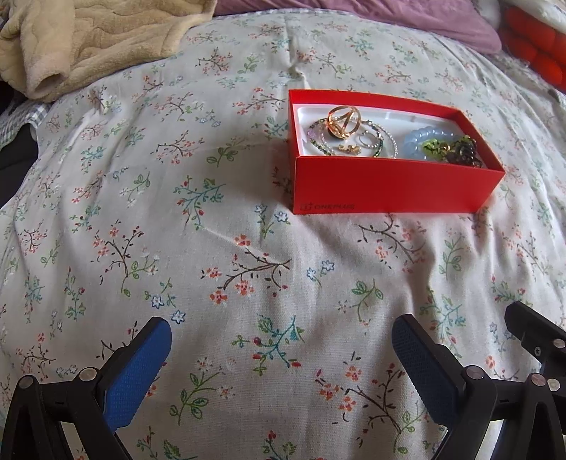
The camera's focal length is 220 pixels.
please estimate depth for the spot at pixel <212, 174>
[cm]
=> 21.7 cm.
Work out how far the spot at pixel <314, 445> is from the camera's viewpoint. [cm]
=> 11.6 cm.
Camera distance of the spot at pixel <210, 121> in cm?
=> 25.8 cm.
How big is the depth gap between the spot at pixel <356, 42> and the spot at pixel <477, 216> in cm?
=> 12.2 cm.
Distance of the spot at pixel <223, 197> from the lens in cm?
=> 20.4 cm.
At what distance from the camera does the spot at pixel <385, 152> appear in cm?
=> 18.7 cm.
